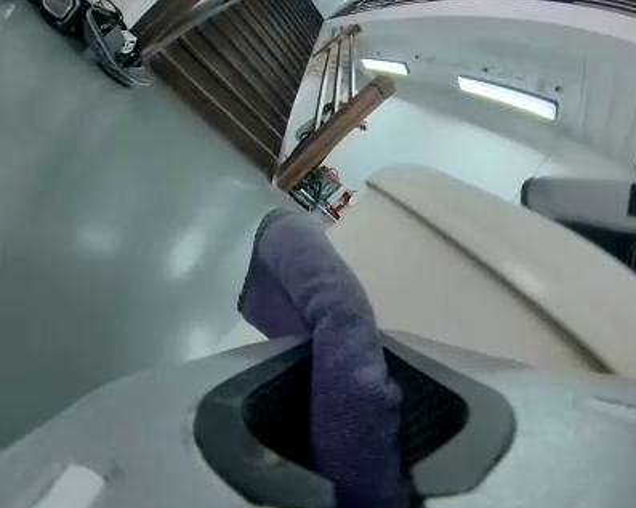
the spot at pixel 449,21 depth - 146 cm
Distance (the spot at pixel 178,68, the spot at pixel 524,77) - 308 cm
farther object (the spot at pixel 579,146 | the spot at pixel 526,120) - the spot at pixel 526,120
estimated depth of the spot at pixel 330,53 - 269 cm
